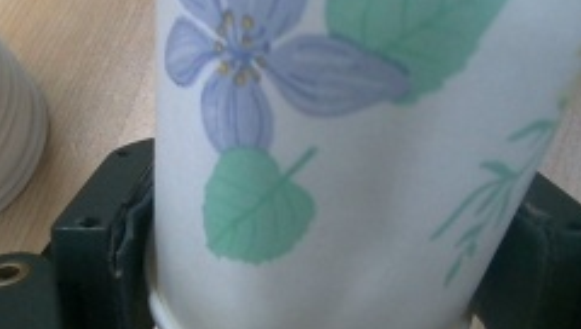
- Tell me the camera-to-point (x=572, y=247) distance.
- Point (x=572, y=247) has a depth from the camera of 6.5 cm.
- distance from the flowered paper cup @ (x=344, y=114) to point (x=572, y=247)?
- Between the flowered paper cup @ (x=344, y=114) and point (x=572, y=247), the distance is 3.9 cm.
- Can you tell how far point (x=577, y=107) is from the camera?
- Measured from the camera, point (x=577, y=107) is 18.3 cm away.
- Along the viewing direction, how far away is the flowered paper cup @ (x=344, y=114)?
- The distance from the camera to the flowered paper cup @ (x=344, y=114) is 4.6 cm.
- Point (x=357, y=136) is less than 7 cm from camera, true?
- yep
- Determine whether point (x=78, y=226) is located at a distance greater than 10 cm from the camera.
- nope
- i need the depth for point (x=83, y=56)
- In this image, the depth of point (x=83, y=56) is roughly 19.0 cm.
